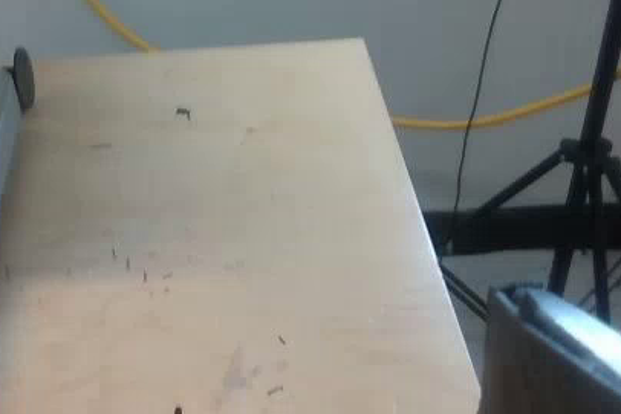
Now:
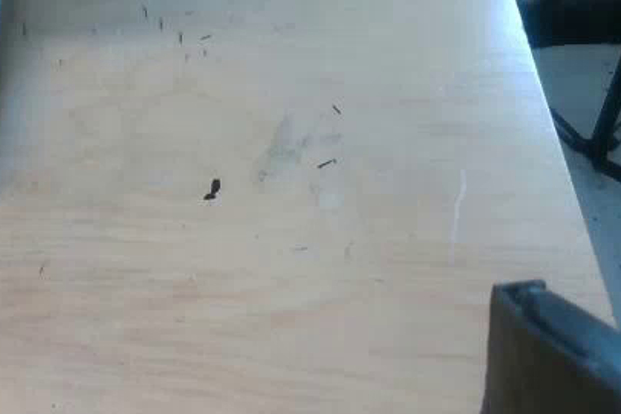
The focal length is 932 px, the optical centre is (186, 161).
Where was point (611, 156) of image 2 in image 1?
hidden
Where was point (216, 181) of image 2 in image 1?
[178, 408]
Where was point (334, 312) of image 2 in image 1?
out of view
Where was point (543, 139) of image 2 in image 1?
[459, 365]
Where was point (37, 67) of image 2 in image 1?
[18, 307]
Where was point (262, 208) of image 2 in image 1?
out of view
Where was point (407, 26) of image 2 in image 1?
[340, 264]
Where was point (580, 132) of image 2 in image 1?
hidden
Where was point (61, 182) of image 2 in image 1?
out of view
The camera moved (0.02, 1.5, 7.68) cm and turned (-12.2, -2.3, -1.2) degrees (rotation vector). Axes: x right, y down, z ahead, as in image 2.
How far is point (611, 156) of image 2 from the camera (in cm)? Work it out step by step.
In image 1: hidden, so can't triangulate
Depth by eye ~ 137.2 cm
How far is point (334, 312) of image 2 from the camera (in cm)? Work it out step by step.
In image 1: out of view, so can't triangulate
Depth by eye ~ 38.8 cm
